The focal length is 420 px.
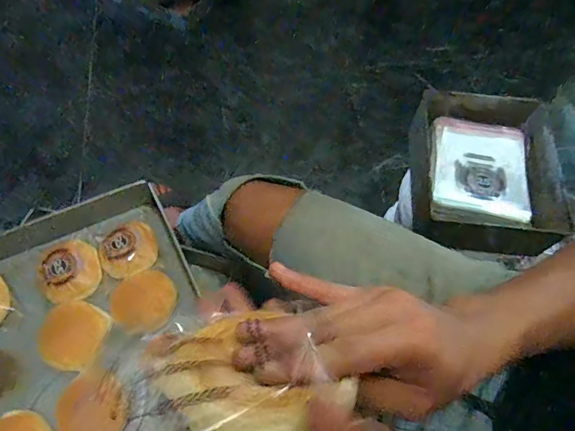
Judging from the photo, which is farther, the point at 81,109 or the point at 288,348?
the point at 81,109

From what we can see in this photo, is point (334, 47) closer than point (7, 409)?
No

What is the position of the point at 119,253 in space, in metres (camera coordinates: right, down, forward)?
(-0.291, 0.065, 0.725)

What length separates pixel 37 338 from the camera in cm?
69.0

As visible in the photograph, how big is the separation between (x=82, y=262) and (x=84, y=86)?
2.131ft

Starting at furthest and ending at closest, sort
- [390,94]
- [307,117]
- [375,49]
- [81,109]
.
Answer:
[81,109]
[307,117]
[390,94]
[375,49]

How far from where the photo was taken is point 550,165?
0.741 metres

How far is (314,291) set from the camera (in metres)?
0.294

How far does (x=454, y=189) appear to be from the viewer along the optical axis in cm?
67.6

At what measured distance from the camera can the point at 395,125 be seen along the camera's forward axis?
0.886 metres

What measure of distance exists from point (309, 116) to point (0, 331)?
73.1 centimetres

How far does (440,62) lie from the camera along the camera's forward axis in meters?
0.729

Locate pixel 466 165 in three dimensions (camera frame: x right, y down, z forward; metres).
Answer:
(0.306, -0.085, 0.714)

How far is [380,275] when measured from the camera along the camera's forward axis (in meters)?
0.498

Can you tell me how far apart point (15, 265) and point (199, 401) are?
0.722 m

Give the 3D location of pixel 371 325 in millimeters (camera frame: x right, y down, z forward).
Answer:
(50, 65, 248)

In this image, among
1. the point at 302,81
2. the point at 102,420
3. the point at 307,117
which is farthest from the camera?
the point at 307,117

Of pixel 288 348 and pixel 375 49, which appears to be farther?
pixel 375 49

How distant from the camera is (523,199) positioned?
678 mm

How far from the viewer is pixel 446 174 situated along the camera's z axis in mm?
692

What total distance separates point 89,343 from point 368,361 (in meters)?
0.590

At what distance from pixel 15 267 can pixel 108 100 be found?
23.21 inches

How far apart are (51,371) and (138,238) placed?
0.814ft
